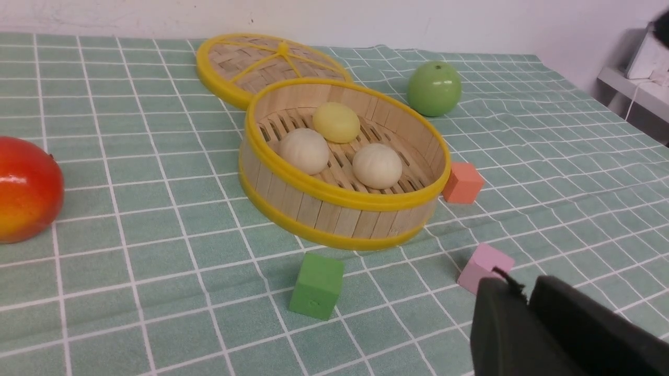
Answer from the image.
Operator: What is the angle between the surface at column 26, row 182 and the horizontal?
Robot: Approx. 51 deg
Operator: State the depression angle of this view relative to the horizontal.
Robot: Approx. 37 deg
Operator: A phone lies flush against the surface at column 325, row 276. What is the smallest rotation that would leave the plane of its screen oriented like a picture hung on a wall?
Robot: Approx. 88 deg
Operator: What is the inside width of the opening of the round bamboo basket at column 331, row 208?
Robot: Approx. 0.21 metres
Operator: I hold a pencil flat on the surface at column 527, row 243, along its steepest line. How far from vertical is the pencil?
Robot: Approx. 90 deg
